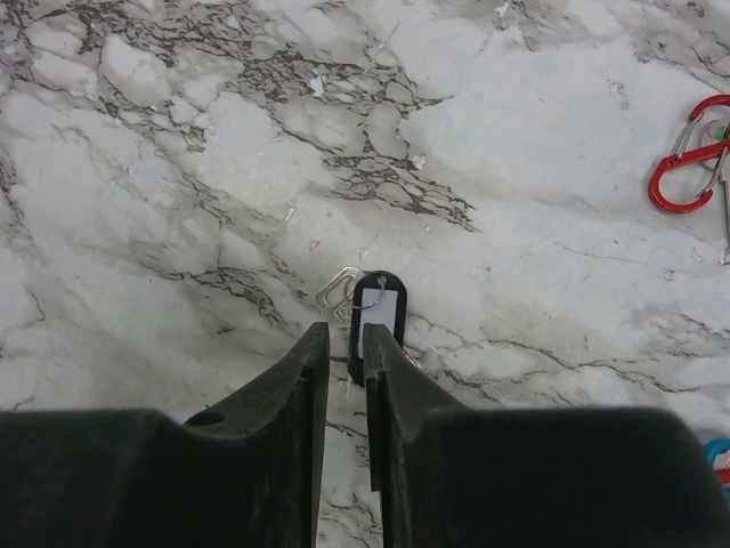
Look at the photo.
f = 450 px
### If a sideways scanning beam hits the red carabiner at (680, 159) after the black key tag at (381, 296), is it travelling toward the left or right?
Right.

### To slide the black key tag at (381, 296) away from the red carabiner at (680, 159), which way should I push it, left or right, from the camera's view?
Left.

